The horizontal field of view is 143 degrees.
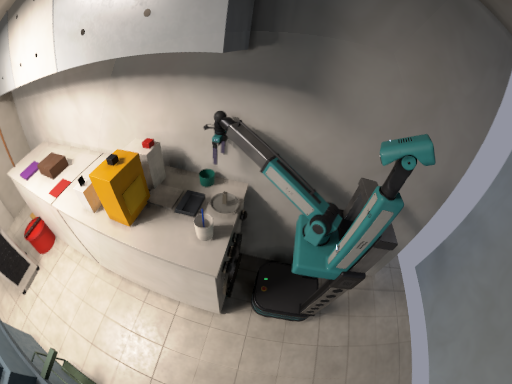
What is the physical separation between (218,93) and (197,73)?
174 mm

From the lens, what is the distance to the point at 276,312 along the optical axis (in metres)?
1.43

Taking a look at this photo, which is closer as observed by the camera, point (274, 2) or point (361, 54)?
point (274, 2)

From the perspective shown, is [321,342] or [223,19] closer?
[223,19]

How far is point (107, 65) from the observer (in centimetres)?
97.7

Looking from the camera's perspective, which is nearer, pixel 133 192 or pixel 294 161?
pixel 133 192

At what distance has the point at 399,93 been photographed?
0.82 m

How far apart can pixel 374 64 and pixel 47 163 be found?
101.56 inches

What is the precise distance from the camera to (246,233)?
1.85 m

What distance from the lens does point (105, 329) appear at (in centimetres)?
121.4

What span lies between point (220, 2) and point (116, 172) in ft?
2.88

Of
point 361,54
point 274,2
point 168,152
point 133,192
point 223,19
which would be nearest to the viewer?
point 223,19

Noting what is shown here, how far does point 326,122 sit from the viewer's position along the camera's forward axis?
105.0cm

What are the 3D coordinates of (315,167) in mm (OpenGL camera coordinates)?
(378, 156, -1257)

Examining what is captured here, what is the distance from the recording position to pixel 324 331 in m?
1.54

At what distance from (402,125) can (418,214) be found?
2.759ft

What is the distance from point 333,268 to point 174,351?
1.49 metres

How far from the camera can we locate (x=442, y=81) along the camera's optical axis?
0.68m

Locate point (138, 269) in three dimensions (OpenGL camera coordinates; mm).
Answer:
(-875, -577, -1275)

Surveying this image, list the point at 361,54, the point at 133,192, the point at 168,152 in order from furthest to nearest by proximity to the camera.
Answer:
the point at 168,152 → the point at 133,192 → the point at 361,54

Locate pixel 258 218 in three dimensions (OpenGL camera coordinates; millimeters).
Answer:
(21, -219, -1678)

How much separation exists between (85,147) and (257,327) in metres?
2.41

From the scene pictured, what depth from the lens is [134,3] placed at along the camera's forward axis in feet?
1.48
